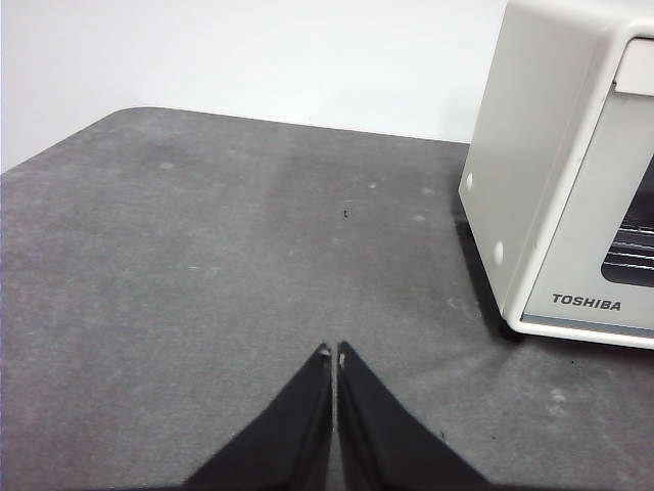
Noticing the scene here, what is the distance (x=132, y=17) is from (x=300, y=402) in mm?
712

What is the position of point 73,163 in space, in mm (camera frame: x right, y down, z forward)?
(-292, -92, 520)

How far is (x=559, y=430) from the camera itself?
26.4 centimetres

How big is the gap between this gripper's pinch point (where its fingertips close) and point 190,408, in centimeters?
16.4

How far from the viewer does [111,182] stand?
1.589 feet

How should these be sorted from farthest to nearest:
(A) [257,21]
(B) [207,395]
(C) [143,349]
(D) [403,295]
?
(A) [257,21]
(D) [403,295]
(C) [143,349]
(B) [207,395]

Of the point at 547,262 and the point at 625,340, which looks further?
the point at 625,340

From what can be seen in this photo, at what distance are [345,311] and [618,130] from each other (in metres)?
0.200

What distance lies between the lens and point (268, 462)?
0.071 meters

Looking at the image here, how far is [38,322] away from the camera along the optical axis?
301 mm

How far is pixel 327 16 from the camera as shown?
0.633 metres

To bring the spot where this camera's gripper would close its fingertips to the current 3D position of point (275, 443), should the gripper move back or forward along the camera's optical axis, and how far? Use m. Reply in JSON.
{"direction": "back", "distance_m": 0.047}

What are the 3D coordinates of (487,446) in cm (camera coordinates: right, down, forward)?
(8.2, 10.8, 25.1)

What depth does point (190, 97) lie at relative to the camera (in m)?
0.698

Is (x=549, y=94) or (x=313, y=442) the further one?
(x=549, y=94)

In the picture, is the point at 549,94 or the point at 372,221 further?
the point at 372,221

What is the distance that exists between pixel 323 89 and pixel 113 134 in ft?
0.964

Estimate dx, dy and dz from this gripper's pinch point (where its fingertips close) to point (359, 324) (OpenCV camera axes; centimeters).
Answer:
(1.6, 2.6, 20.3)

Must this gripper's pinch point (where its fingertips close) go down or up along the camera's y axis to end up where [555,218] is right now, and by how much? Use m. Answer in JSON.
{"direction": "up", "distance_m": 0.045}

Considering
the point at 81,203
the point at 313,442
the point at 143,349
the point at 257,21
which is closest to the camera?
the point at 313,442

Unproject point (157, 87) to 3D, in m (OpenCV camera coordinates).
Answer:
(-0.263, -0.236, 0.693)

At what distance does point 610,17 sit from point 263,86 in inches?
21.39

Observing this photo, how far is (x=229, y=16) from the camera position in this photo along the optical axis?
2.098ft

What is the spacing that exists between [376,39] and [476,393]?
52.2 centimetres

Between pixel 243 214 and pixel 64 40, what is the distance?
0.451 m

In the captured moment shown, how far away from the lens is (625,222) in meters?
0.260

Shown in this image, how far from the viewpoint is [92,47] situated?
669 mm
